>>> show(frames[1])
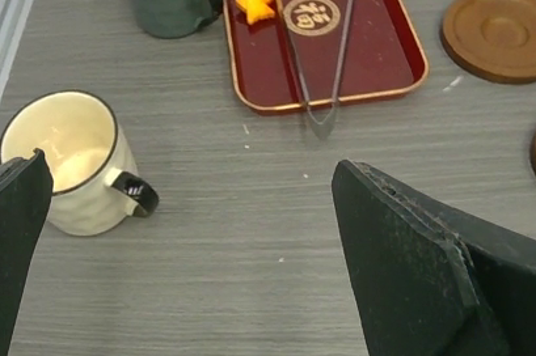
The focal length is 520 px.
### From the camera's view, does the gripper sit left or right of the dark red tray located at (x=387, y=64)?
left

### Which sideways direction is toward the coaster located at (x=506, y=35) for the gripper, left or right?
right

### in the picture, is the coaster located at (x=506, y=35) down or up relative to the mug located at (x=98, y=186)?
up

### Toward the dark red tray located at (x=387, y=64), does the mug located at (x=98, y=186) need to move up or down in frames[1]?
up

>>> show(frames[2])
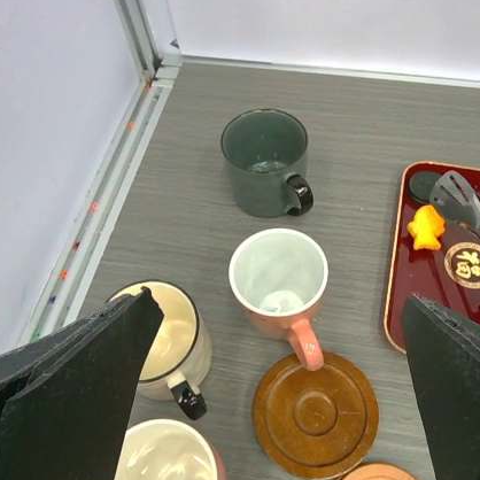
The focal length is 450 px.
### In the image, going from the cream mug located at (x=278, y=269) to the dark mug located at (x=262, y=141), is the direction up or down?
up

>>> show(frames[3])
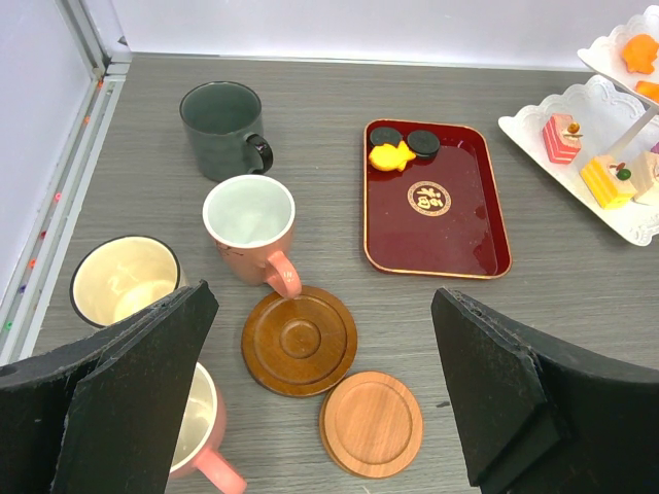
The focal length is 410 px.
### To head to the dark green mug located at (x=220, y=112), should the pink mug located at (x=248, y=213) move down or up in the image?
up

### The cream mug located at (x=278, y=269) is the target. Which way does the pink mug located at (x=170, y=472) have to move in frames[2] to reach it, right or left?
right

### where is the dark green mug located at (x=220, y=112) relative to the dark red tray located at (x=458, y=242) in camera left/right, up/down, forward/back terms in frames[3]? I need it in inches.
left: 11.2, up: 6.2, forward: 0.6

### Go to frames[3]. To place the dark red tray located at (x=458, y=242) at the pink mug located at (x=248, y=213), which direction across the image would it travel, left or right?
left

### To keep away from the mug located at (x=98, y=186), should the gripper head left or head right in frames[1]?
right

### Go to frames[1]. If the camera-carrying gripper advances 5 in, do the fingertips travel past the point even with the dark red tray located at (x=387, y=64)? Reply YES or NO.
NO

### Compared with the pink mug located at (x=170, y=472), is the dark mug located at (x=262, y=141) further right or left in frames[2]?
right

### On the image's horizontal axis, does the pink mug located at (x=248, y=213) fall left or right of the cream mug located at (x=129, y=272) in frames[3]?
right

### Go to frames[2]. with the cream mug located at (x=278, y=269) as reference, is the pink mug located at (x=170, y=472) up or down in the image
down

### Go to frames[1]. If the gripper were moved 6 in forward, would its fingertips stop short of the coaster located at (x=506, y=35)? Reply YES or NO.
YES

